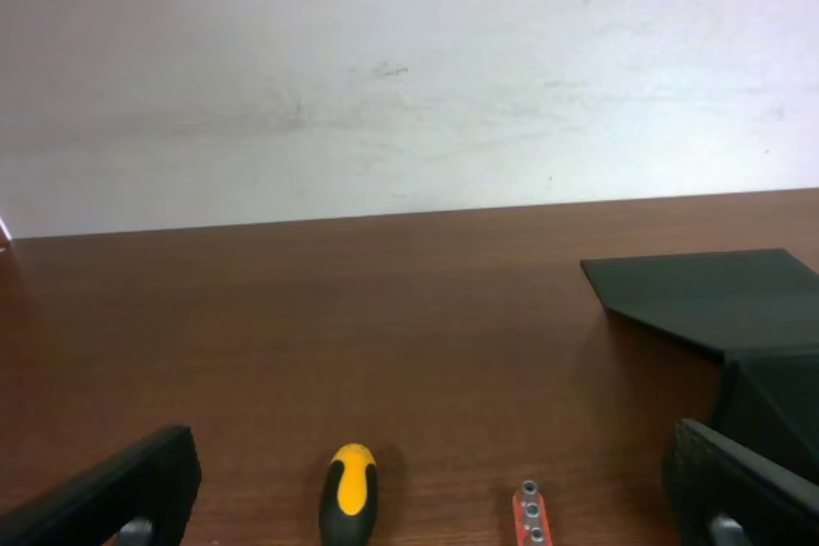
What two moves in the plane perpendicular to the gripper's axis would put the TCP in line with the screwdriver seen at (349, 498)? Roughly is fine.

4 cm to the left, 14 cm down

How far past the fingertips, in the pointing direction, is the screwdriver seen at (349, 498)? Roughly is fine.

10 cm

